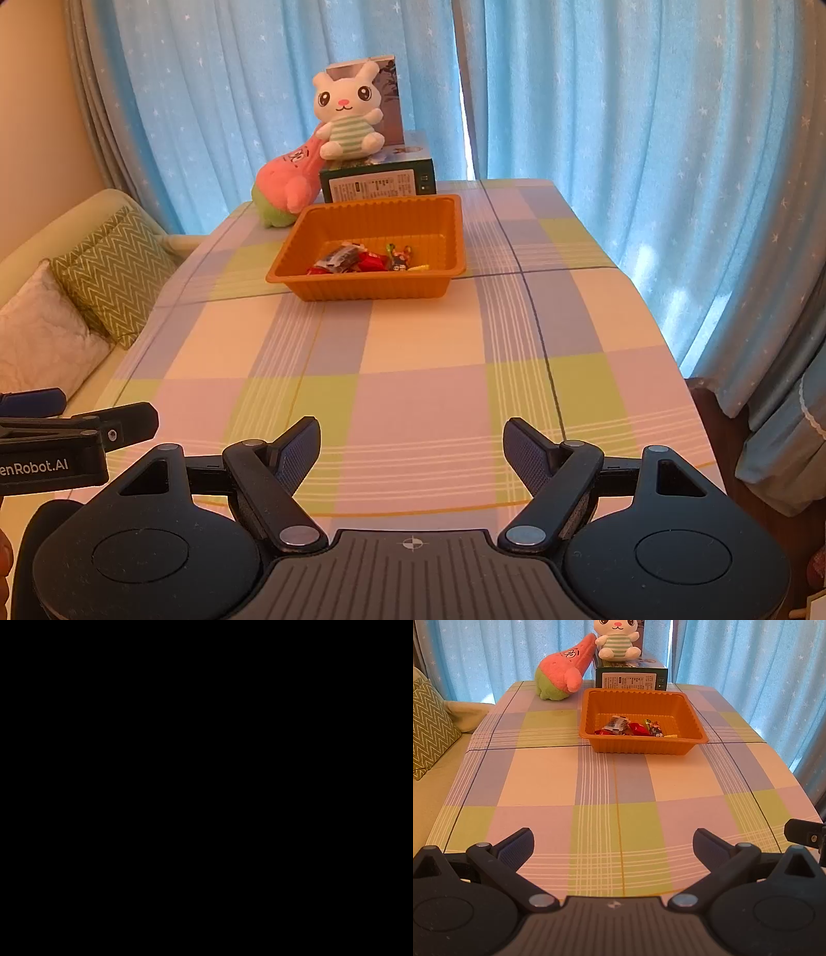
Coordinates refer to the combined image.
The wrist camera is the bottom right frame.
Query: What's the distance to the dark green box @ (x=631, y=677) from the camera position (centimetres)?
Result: The camera is 61.8 centimetres from the dark green box @ (x=631, y=677).
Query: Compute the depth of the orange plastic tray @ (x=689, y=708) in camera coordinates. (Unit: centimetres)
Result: Its depth is about 56.9 centimetres.
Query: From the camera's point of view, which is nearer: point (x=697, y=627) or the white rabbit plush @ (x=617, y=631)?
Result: It looks like the white rabbit plush @ (x=617, y=631) is nearer.
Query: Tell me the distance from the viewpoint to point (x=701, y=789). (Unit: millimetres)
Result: It's roughly 474 millimetres from the lens.
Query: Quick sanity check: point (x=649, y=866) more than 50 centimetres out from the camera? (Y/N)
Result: N
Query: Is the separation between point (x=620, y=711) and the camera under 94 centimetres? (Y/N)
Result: Y
